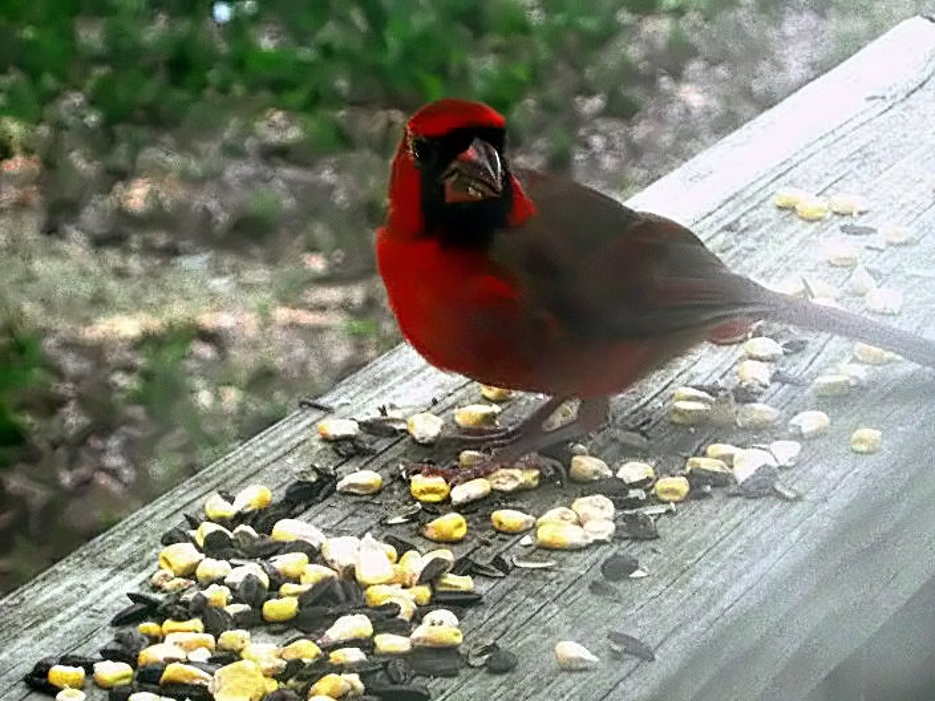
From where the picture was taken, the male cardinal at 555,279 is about 0.688 metres away.
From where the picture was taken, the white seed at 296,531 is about 0.652 metres away.
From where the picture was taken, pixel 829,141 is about 0.779 metres away.
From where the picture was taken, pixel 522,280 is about 0.690 metres away.
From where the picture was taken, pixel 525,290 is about 0.689 metres away.
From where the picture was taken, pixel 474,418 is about 0.711 metres away.
